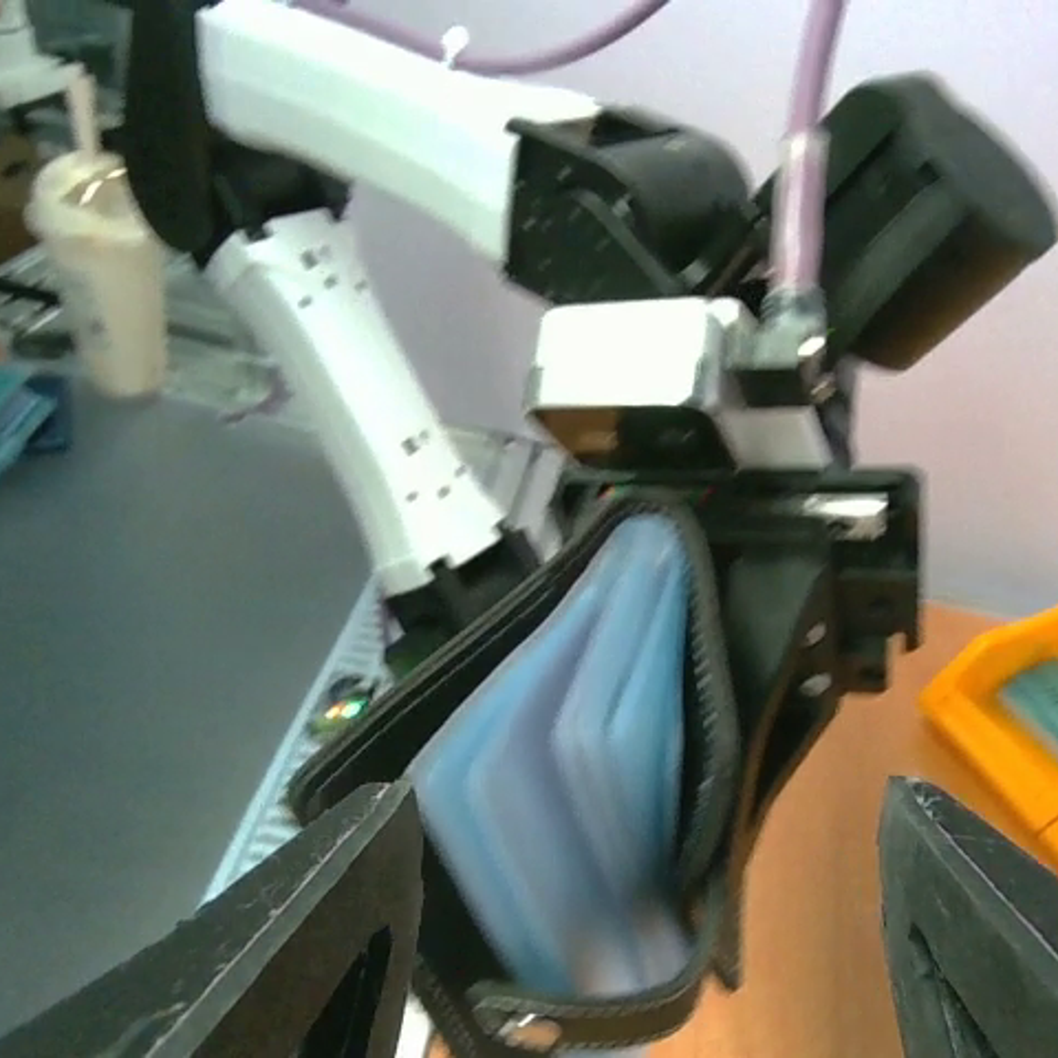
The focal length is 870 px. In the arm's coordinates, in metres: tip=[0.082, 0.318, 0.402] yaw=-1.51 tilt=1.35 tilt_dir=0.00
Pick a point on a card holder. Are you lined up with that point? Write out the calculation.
Card holder: at (486, 1012)
Going straight down, the gripper lands: below the picture
Offset right in the picture ≈ -0.010 m
Offset up in the picture ≈ 0.007 m
Picture right, in the arm's axes = (cos(yaw), sin(yaw)) = (cos(-1.51), sin(-1.51)) = (0.061, -0.998)
Picture up, in the arm's axes = (-sin(yaw), cos(yaw)) = (0.998, 0.061)
Move = offset right * picture right + offset up * picture up = -0.010 * (0.061, -0.998) + 0.007 * (0.998, 0.061) = (0.006, 0.010) m
Goal = tip + move = (0.082, 0.318) + (0.006, 0.010) = (0.088, 0.328) m
Length of the move = sqrt(0.006^2 + 0.010^2) = 0.012 m
Lined up (within 0.02 m)? 0.012 < 0.02, so yes
